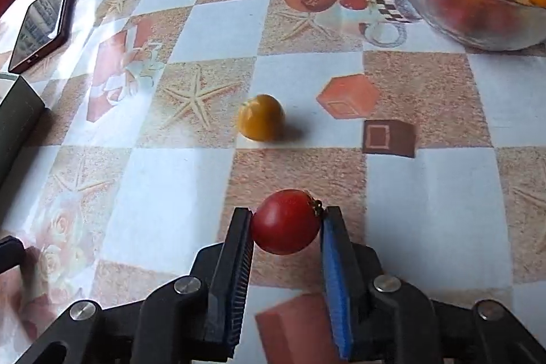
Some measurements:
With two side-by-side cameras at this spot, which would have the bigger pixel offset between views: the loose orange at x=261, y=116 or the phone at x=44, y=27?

The loose orange

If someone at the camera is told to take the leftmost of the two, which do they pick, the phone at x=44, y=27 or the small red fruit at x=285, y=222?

The phone

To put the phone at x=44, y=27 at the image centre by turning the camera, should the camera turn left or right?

Left

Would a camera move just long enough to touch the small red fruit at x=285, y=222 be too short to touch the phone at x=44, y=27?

Yes

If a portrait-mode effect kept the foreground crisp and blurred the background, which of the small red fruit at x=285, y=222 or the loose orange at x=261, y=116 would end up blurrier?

The loose orange

